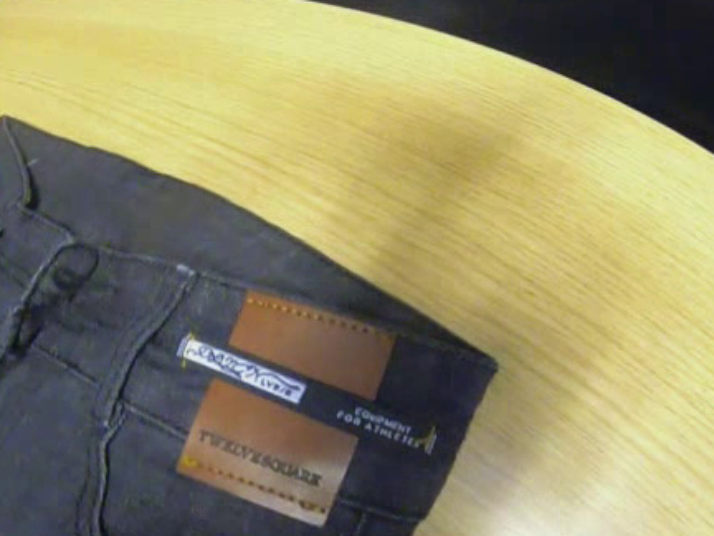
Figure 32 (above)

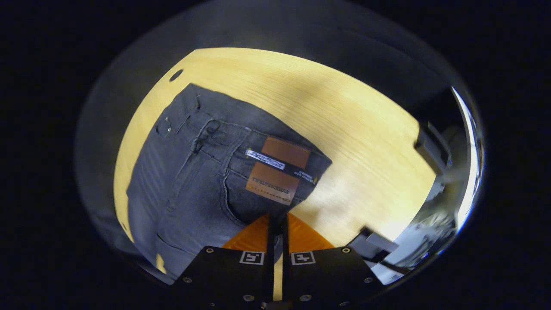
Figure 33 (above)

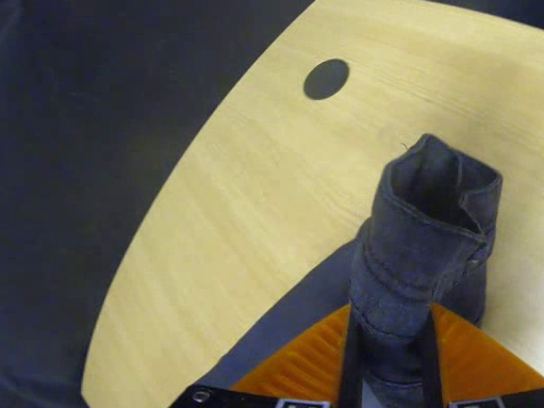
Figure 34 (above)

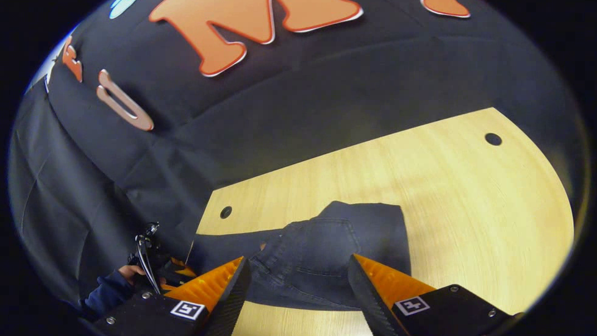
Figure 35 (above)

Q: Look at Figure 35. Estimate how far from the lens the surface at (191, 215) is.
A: about 0.851m
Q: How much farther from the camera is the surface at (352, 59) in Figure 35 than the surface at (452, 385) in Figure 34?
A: 0.266m
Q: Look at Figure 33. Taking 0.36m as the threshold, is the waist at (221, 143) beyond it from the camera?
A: no
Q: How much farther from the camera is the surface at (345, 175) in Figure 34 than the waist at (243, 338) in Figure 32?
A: 0.121m
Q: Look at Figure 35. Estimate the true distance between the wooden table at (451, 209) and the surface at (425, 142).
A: about 0.235m
